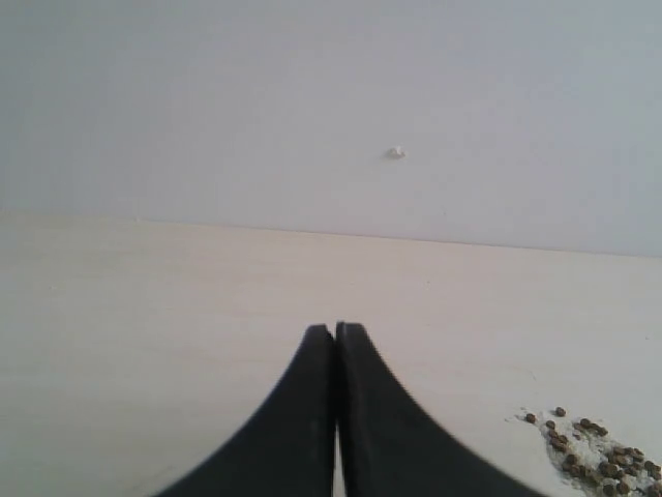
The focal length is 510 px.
<question>Where in the image do you see any beans, and how far from the camera (in inches)?</question>
<answer>(602, 431), 15 inches</answer>
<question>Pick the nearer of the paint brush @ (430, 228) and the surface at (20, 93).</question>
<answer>not visible</answer>
